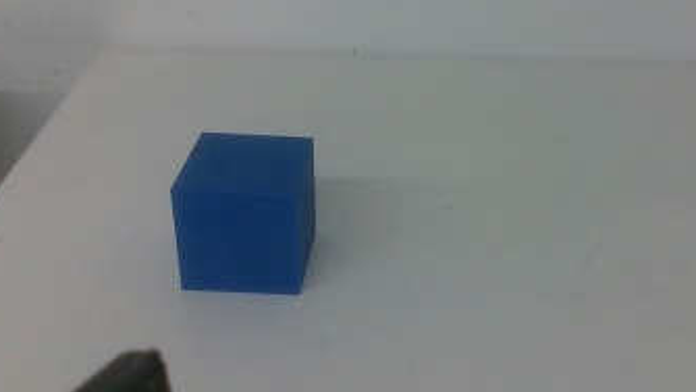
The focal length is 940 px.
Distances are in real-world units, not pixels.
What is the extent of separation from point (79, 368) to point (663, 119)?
0.36m

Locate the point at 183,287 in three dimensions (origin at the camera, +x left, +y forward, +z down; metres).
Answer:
(0.071, 0.424, 0.040)

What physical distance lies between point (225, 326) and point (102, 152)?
0.18m

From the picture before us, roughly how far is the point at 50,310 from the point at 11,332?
18mm

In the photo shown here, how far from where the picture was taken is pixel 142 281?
0.44 m

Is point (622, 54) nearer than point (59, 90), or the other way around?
point (622, 54)

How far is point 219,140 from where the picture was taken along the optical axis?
0.43 meters

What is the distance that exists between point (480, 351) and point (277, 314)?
0.09m

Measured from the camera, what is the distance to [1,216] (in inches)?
19.27

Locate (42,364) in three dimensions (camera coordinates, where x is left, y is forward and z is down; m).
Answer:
(0.120, 0.391, 0.067)

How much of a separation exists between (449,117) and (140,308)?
23.5cm

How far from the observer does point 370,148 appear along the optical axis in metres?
0.54

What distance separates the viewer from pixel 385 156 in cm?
52.9

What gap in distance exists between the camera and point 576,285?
419mm

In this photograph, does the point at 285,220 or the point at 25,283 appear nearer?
the point at 285,220

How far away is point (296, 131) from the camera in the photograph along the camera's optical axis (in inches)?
22.08

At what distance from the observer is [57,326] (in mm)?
412

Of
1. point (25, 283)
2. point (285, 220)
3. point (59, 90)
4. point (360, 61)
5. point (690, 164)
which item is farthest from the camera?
point (59, 90)

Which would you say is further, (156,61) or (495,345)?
(156,61)

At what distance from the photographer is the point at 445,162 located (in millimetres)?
522

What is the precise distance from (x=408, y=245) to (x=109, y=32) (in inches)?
12.57

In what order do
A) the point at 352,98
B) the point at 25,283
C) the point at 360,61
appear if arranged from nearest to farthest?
the point at 25,283 < the point at 352,98 < the point at 360,61

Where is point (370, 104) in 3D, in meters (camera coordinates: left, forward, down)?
(-0.014, 0.589, -0.057)
